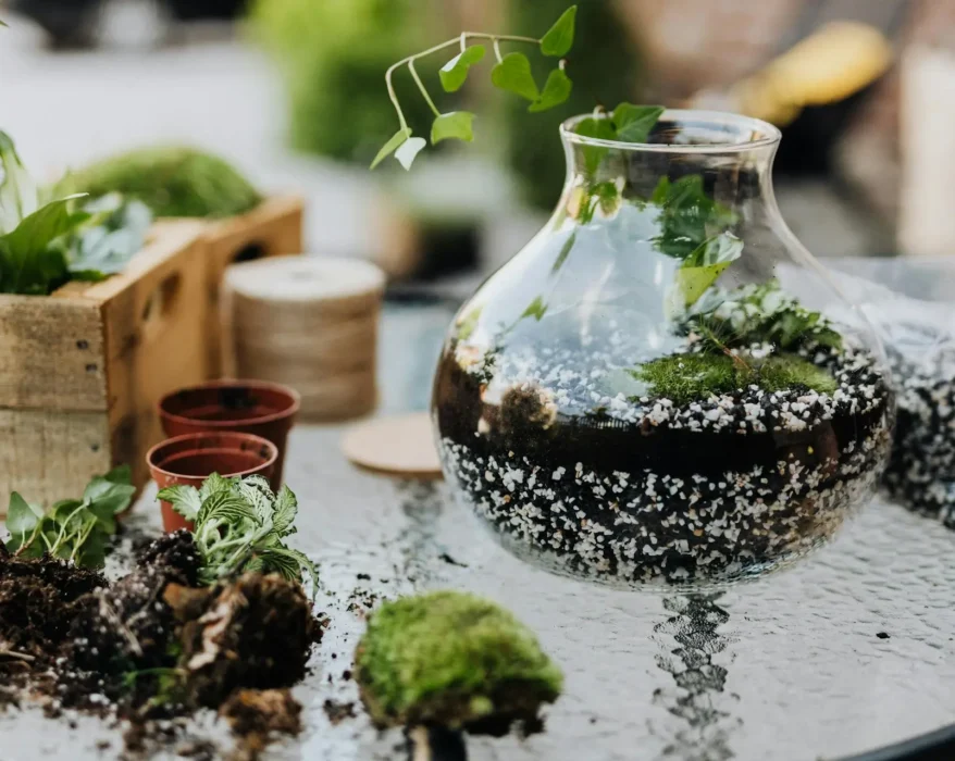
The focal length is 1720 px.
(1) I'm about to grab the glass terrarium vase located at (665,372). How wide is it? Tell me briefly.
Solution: Around 9.2 in across.
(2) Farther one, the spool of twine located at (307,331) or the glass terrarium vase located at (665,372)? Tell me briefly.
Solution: The spool of twine, by depth.
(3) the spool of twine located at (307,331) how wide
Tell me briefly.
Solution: Around 4.1 in across.
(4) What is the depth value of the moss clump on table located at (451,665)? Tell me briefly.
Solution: Somewhere near 31.6 in.
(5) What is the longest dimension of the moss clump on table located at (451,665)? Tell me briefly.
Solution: Roughly 3.9 in at its longest.
